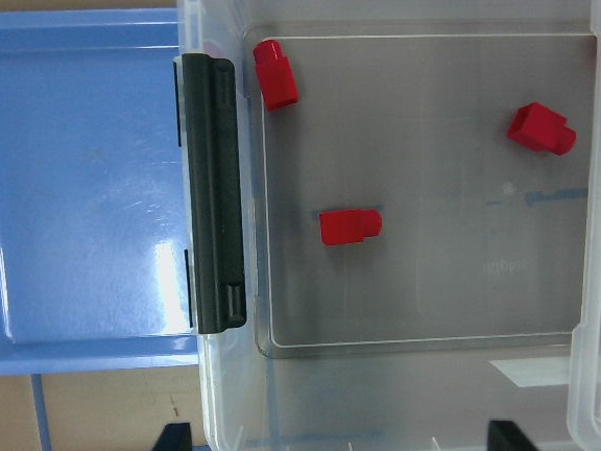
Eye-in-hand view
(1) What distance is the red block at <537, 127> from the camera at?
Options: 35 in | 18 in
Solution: 18 in
